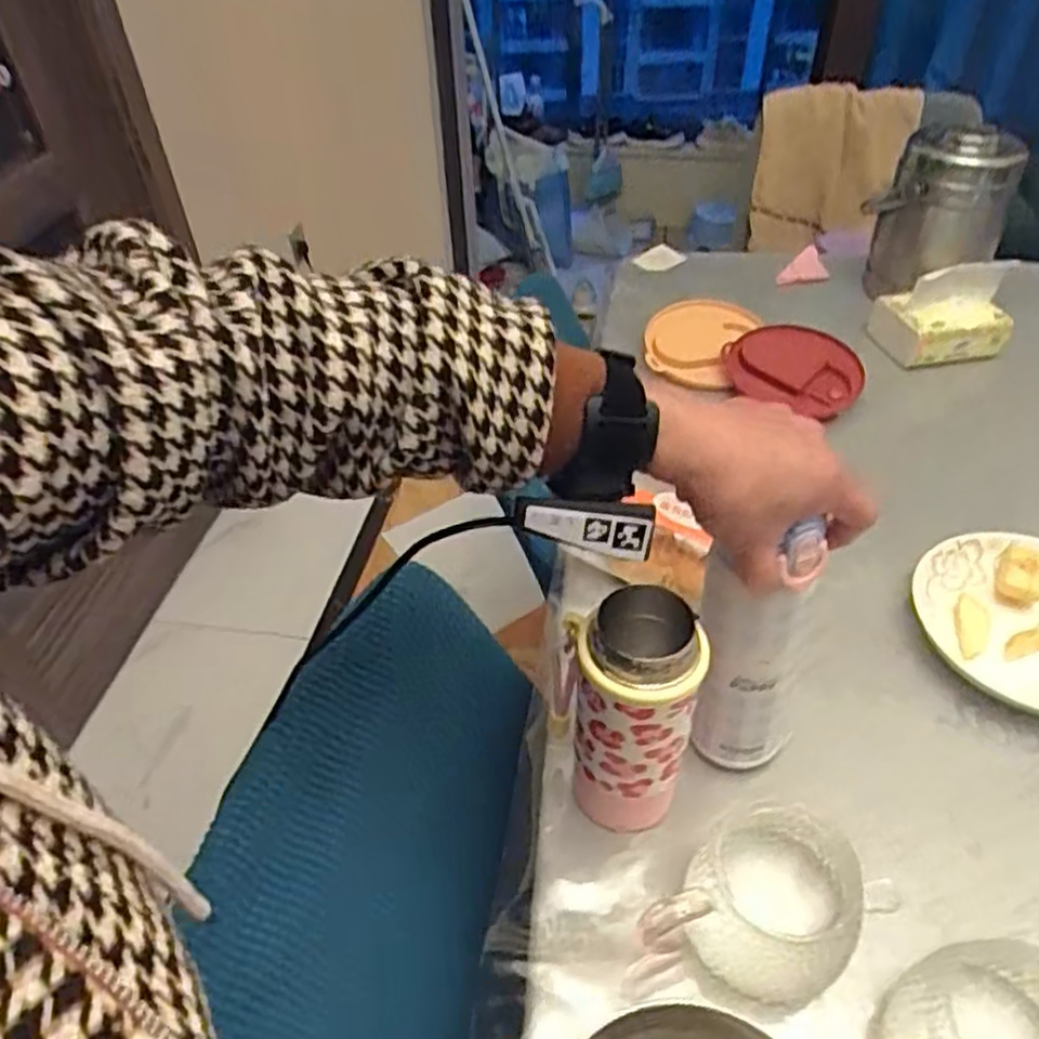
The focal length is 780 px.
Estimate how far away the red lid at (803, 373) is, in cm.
89.5
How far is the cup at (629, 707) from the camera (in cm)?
48.9
